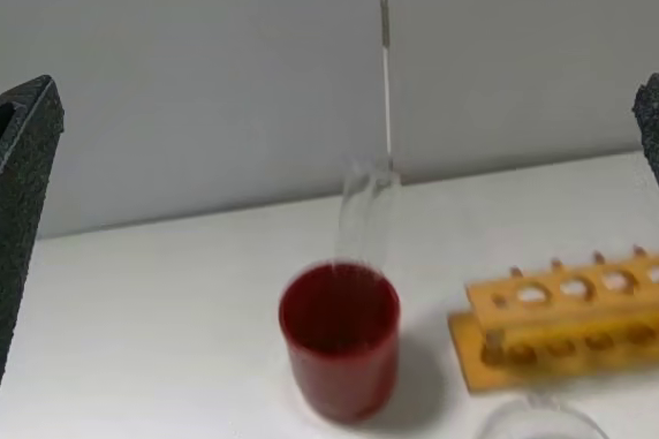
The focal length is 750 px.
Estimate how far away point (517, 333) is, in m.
0.517
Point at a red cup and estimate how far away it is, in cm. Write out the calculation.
Position in the image: (340, 301)
Edge pixels: (339, 259), (339, 421)
Apparent size = 421 - 259 = 162 px
Physical size: about 11.3 cm
Depth = focal length * physical size / apparent size = 750 * 11.3 / 162 = 52.3 cm
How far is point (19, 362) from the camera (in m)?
0.609
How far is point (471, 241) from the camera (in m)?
0.644
